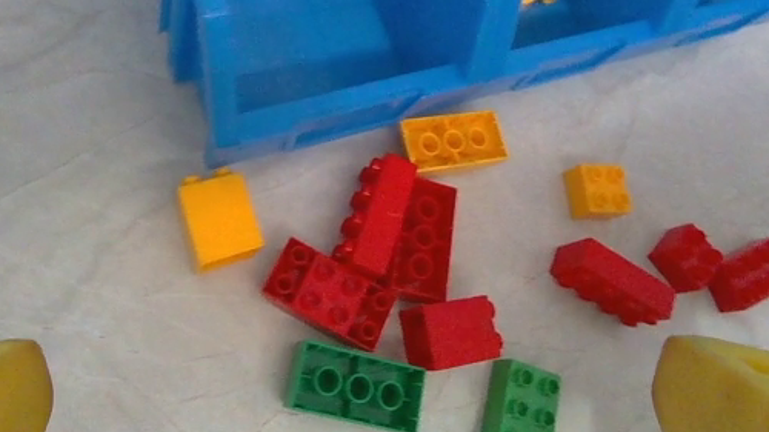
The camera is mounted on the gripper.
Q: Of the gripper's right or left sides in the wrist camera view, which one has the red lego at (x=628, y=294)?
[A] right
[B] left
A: A
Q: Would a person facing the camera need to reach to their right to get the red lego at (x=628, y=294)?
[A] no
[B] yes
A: A
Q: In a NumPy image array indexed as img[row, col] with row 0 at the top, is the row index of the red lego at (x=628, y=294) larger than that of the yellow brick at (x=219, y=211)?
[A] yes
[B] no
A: A
